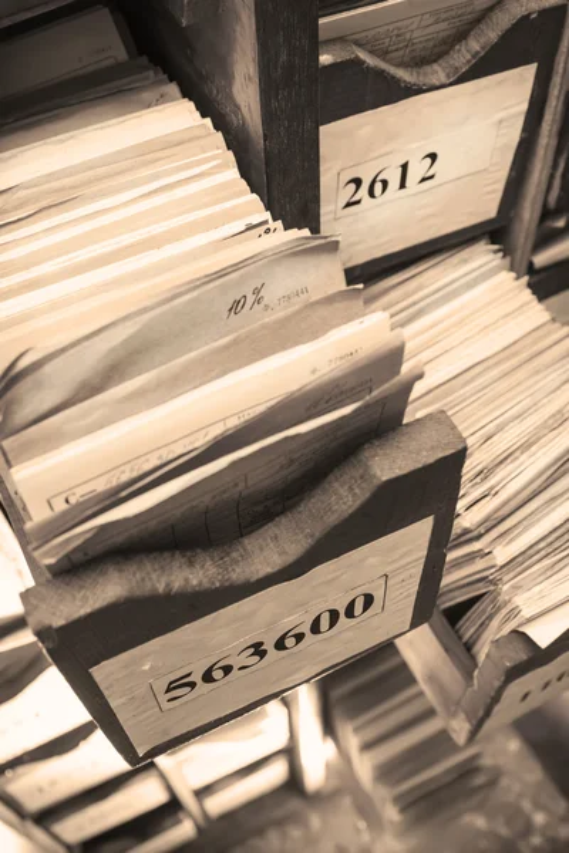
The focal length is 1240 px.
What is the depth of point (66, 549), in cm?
36.7
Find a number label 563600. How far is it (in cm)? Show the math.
Pixel: (272, 644)
Endpoints: (155, 695), (386, 587)
Size in pixels = √((386 - 155)² + (695 - 587)²) = 255 px
Real size ≈ 9.0 cm
Distance = focal length × real size / size in pixels = 1240 × 9.0 / 255 = 43.8 cm
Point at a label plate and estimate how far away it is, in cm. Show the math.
Pixel: (268, 641)
Endpoints: (117, 712), (424, 559)
Size in pixels = √((424 - 117)² + (712 - 559)²) = 343 px
Real size ≈ 12.0 cm
Distance = focal length × real size / size in pixels = 1240 × 12.0 / 343 = 43.4 cm
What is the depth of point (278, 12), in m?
0.395
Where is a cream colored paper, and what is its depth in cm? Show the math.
Pixel: (188, 418)
Endpoints: (23, 495), (387, 324)
Size in pixels = √((387 - 23)² + (495 - 324)²) = 402 px
Real size ≈ 12.2 cm
Distance = focal length × real size / size in pixels = 1240 × 12.2 / 402 = 37.6 cm
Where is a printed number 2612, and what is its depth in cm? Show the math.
Pixel: (390, 181)
Endpoints: (342, 205), (437, 159)
Size in pixels = √((437 - 342)² + (205 - 159)²) = 106 px
Real size ≈ 4.5 cm
Distance = focal length × real size / size in pixels = 1240 × 4.5 / 106 = 52.6 cm
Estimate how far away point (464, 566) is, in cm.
51.1
